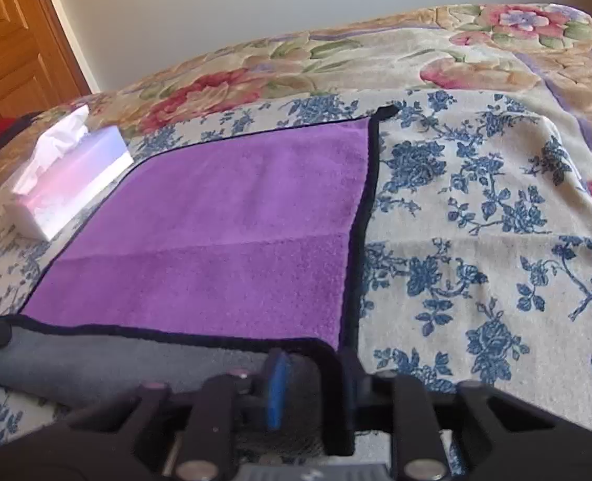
What is the direct line distance between point (254, 208) and point (546, 295)?
(a) 21 cm
(b) 35 cm
a
How far away does point (456, 166) sit from the point where this was shot?
(a) 188 cm
(b) 27 cm
(c) 52 cm
(d) 99 cm
b
Work out how far point (546, 295) is from the camera's viewpoint.
(a) 17 cm
(b) 35 cm
a
What's the range from the camera to point (36, 31)?
(a) 139 cm
(b) 90 cm
a
What's the depth to point (520, 249)?
(a) 9 cm
(b) 4 cm
(c) 41 cm
(d) 19 cm
d
Tell me the distance from the camera to point (254, 208).
(a) 66 cm
(b) 29 cm
(c) 44 cm
(d) 100 cm
b
